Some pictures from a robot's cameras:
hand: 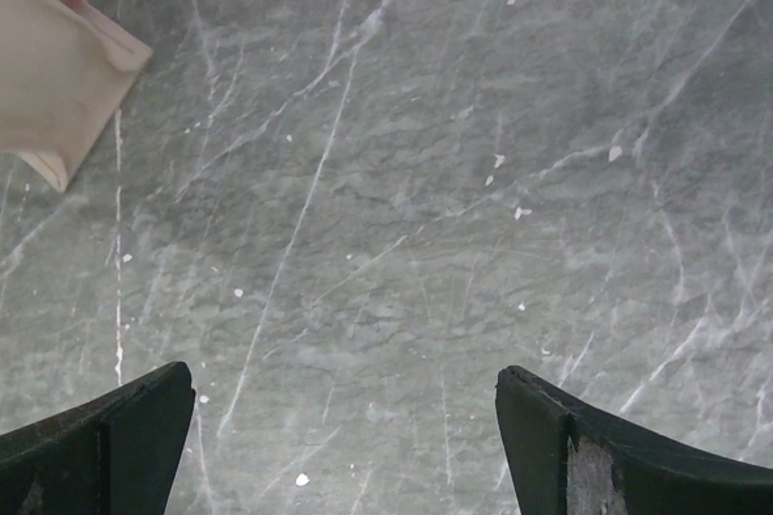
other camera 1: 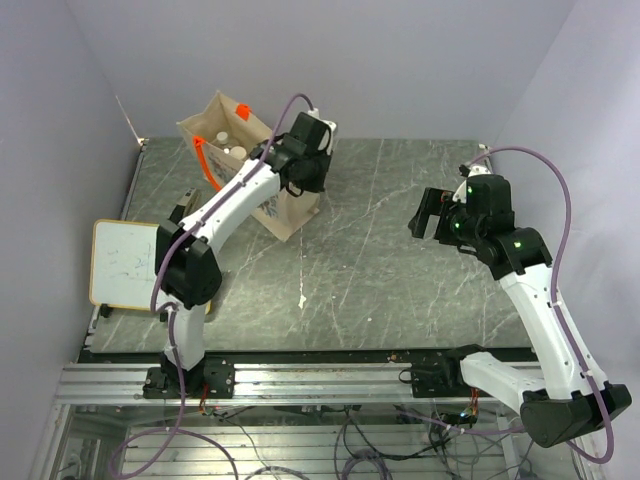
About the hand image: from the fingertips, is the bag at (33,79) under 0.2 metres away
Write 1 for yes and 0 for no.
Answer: 0
